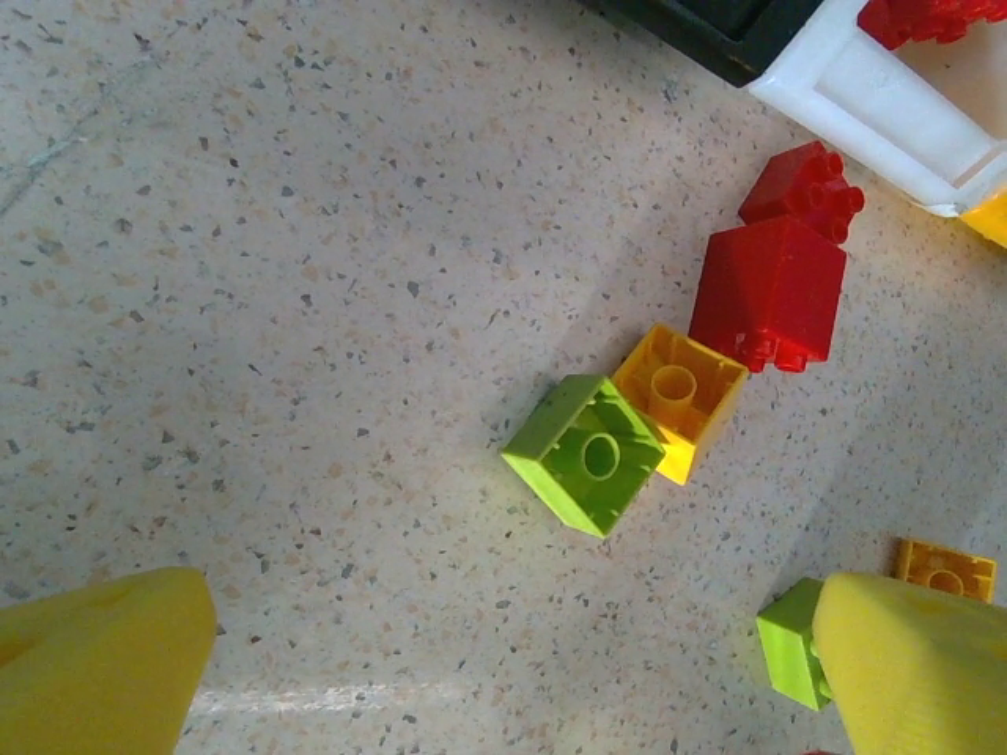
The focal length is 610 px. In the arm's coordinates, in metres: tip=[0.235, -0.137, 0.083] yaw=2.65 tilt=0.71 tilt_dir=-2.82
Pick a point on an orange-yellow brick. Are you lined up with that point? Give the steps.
Orange-yellow brick: at (680, 398)
Where the gripper would land if it went straight down: (367, 515)
Error right in the image: about 0.090 m
Error up in the image: about 0.030 m
Image right, in the arm's axes = (cos(yaw), sin(yaw)) = (cos(2.65), sin(2.65)) = (-0.882, 0.472)
Image up, in the arm's axes = (-sin(yaw), cos(yaw)) = (-0.472, -0.882)
Move = error right * image right + error up * image up = 0.090 * (-0.882, 0.472) + 0.030 * (-0.472, -0.882) = (-0.094, 0.016) m
New position = tip + move = (0.235, -0.137) + (-0.094, 0.016) = (0.141, -0.121) m
Length of the move = sqrt((-0.094)^2 + 0.016^2) = 0.095 m
Lined up (within 0.02 m)? 0.095 >= 0.02, so no
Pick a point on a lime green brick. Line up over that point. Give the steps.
Lime green brick: at (586, 453)
Where the gripper would land if it went straight down: (367, 515)
Error right in the image: about 0.056 m
Error up in the image: about 0.014 m
Image right, in the arm's axes = (cos(yaw), sin(yaw)) = (cos(2.65), sin(2.65)) = (-0.882, 0.472)
Image up, in the arm's axes = (-sin(yaw), cos(yaw)) = (-0.472, -0.882)
Move = error right * image right + error up * image up = 0.056 * (-0.882, 0.472) + 0.014 * (-0.472, -0.882) = (-0.056, 0.014) m
New position = tip + move = (0.235, -0.137) + (-0.056, 0.014) = (0.179, -0.123) m
Length of the move = sqrt((-0.056)^2 + 0.014^2) = 0.058 m
Lined up to begin with (within 0.02 m)? 0.058 >= 0.02, so no
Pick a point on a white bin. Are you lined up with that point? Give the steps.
White bin: at (881, 103)
Where the gripper would land if it went straight down: (367, 515)
Error right in the image: about 0.155 m
Error up in the image: about 0.126 m
Image right, in the arm's axes = (cos(yaw), sin(yaw)) = (cos(2.65), sin(2.65)) = (-0.882, 0.472)
Image up, in the arm's axes = (-sin(yaw), cos(yaw)) = (-0.472, -0.882)
Move = error right * image right + error up * image up = 0.155 * (-0.882, 0.472) + 0.126 * (-0.472, -0.882) = (-0.196, -0.038) m
New position = tip + move = (0.235, -0.137) + (-0.196, -0.038) = (0.039, -0.175) m
Length of the move = sqrt((-0.196)^2 + (-0.038)^2) = 0.200 m
Lined up (within 0.02 m)? 0.200 >= 0.02, so no
